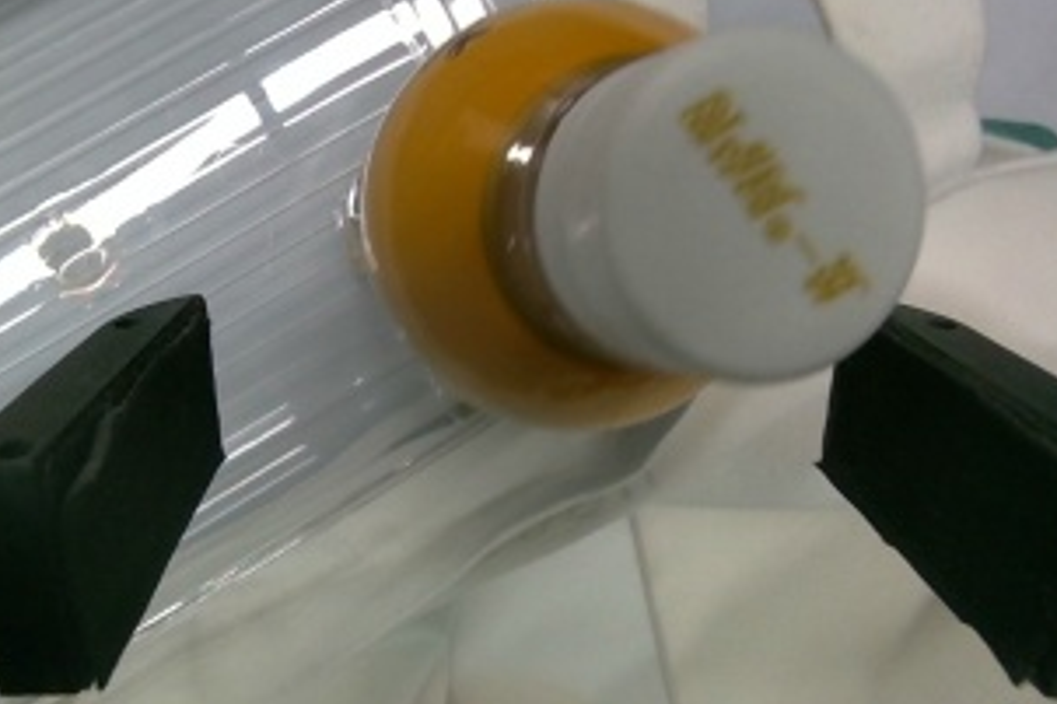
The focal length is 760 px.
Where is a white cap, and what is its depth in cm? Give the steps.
Pixel: (729, 211)
Edge pixels: (537, 206), (922, 206)
Span in the image = 922 − 537 = 385 px
Real span ≈ 3.2 cm
Depth = focal length × real span ÷ span in the image = 760 × 3.2 ÷ 385 = 6.3 cm
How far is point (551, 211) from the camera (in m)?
0.069
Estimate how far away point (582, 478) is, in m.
0.146
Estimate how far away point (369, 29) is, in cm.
21.9
